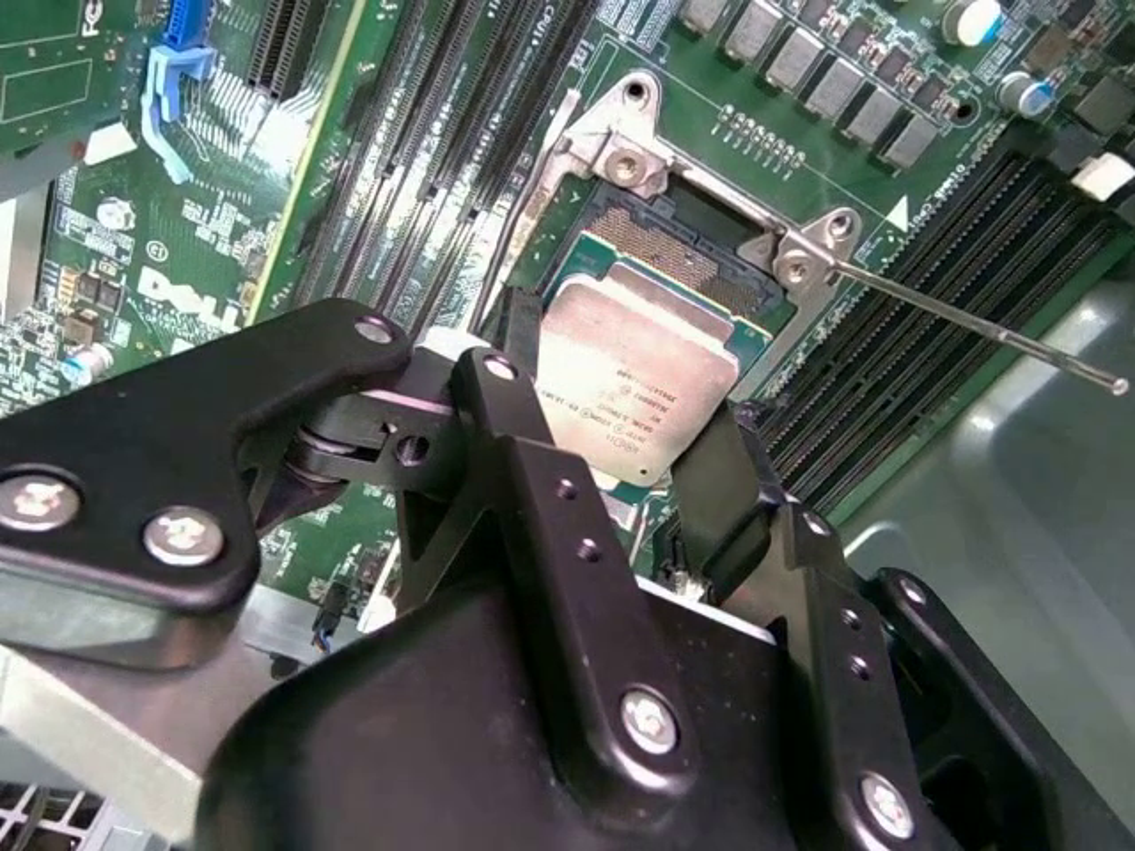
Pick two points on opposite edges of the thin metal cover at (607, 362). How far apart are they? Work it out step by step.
Actual span ≈ 4.1 cm
Edge pixels: (543, 324), (706, 421)
Span in the image = √((706 − 543)² + (421 − 324)²) = 190 px
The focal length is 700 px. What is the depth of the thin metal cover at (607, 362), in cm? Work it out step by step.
Distance = focal length × actual span / span in the image = 700 × 4.1 / 190 = 15.1 cm
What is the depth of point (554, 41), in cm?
14.2
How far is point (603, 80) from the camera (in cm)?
14.6
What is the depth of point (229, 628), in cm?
6.2
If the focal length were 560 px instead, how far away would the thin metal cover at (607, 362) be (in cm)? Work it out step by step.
Distance = focal length × actual span / span in the image = 560 × 4.1 / 190 = 12.1 cm
